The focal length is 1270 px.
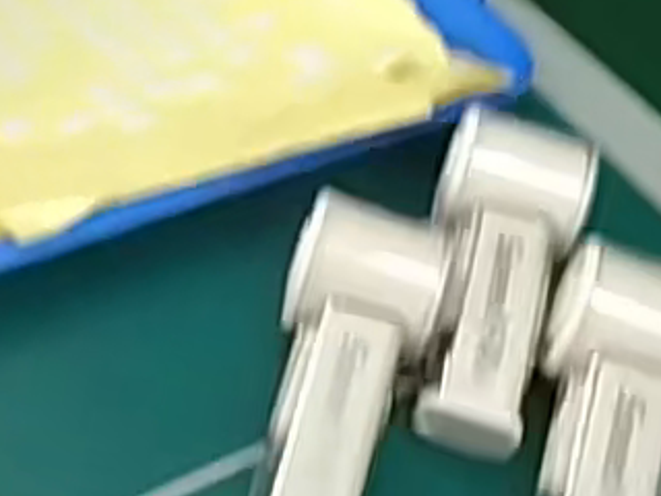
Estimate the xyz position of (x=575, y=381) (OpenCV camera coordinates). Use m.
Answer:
(0.092, 0.051, 0.514)

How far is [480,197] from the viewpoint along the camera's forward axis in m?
0.56

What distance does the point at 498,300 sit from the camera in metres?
0.54

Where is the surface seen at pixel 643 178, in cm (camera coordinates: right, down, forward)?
(14.8, -3.4, 64.6)

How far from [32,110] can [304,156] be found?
12.8cm

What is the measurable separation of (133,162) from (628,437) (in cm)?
22.9

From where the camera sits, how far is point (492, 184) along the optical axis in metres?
0.56

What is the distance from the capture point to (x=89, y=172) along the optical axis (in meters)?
0.55

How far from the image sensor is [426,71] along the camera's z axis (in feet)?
2.06

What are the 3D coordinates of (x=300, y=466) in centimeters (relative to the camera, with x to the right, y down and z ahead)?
(-1.2, 8.0, 47.3)

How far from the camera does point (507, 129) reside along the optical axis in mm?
567

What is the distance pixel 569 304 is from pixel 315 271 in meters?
0.10

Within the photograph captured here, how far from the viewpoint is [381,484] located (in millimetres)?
505

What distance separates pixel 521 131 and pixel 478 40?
9.9cm

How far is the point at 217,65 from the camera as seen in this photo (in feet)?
2.02

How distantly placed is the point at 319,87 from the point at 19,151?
14.8cm

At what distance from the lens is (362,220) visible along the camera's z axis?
522 millimetres
